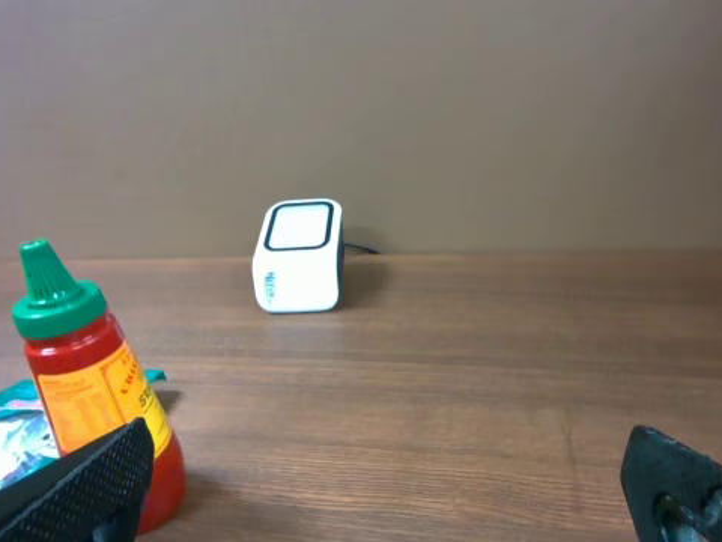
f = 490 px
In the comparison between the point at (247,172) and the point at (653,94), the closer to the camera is the point at (653,94).
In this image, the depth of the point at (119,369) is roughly 27.4 cm.
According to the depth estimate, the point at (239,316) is 52.7 cm from the camera.
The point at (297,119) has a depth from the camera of 58.0 cm.
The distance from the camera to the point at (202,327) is 51.6 cm.
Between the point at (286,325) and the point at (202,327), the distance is 9.0 cm.
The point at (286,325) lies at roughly 50.1 cm from the camera.
